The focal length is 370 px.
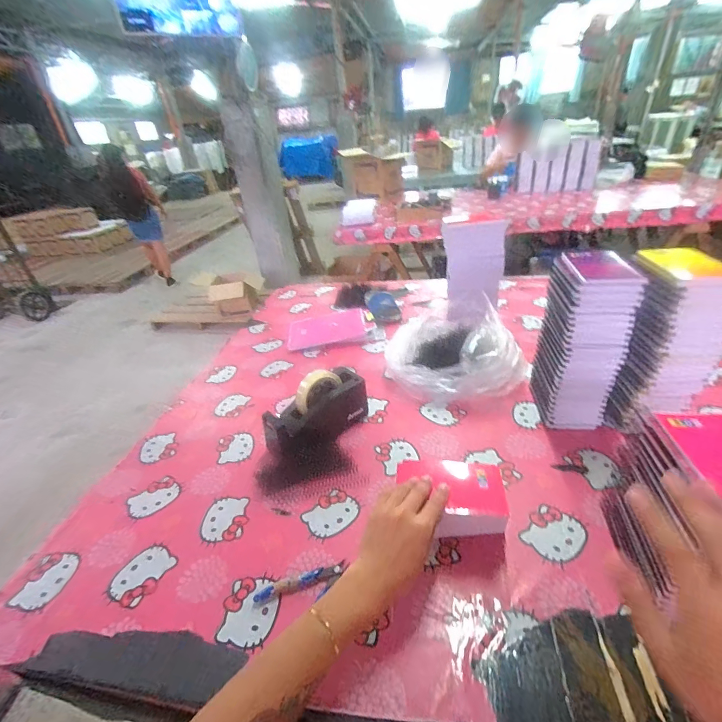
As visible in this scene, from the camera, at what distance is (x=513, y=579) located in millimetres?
466

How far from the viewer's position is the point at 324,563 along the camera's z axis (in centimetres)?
51.4

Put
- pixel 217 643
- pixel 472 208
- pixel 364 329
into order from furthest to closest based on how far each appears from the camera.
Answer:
pixel 472 208
pixel 364 329
pixel 217 643

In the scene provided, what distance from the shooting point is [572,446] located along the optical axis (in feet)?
2.092

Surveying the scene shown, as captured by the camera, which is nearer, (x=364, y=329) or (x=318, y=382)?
(x=318, y=382)

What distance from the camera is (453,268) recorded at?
0.943m

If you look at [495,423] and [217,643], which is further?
[495,423]

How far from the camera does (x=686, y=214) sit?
198.1cm

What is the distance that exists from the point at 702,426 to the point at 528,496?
0.249 m

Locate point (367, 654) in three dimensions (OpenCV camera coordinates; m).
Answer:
(0.007, 0.333, 0.415)

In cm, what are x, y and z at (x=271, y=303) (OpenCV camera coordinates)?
(-32.7, -21.2, 134.0)

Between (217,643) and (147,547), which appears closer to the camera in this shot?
(217,643)

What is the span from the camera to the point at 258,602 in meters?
0.476

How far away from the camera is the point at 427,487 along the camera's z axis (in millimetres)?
480

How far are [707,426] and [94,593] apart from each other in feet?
2.587

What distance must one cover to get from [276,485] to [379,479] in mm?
175

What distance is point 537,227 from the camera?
2147 mm

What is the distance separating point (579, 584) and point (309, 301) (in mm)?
1113

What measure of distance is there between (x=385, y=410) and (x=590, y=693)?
496 mm

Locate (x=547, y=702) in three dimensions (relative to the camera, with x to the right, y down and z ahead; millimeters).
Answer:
(189, 345, 370)

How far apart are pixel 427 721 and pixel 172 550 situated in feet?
1.330

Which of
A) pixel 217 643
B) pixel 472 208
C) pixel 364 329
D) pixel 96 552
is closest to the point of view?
pixel 217 643

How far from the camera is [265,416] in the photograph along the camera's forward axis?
0.663 metres
